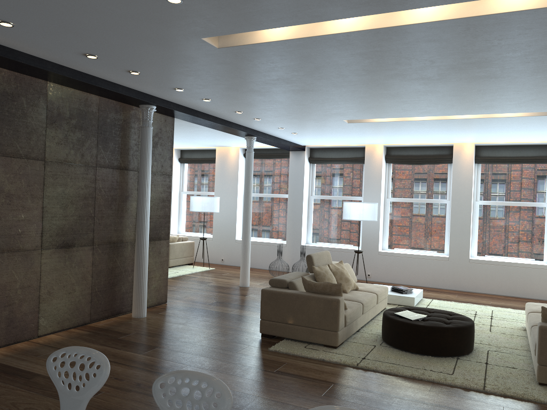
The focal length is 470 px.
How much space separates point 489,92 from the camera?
5.38 meters

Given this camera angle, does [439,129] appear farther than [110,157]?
Yes

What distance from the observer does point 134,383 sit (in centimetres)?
417

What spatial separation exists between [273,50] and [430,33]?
53.0 inches

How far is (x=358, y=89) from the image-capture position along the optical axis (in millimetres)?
5527

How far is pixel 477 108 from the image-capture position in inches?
245

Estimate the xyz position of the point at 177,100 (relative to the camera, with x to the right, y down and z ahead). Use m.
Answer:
(-1.32, -1.44, 6.55)

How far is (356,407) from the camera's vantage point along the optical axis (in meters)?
3.85

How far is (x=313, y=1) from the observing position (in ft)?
10.4

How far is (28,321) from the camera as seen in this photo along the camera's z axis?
524 cm

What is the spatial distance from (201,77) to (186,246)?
6915mm

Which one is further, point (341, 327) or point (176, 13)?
point (341, 327)

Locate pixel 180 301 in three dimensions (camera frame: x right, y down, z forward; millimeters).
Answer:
(-1485, 1545, 7590)

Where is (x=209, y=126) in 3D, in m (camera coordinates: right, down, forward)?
(-1.09, -1.34, 8.04)

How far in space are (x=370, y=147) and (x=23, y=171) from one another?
7.29 metres

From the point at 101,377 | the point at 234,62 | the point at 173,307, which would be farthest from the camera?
the point at 173,307

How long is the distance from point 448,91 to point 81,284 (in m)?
4.97

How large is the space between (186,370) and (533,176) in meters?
9.21

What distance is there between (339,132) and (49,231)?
535cm

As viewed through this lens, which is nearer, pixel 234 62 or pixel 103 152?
pixel 234 62

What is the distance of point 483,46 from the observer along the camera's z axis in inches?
154

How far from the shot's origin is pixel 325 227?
1127 cm

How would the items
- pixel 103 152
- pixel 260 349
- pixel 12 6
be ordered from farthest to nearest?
pixel 103 152 → pixel 260 349 → pixel 12 6
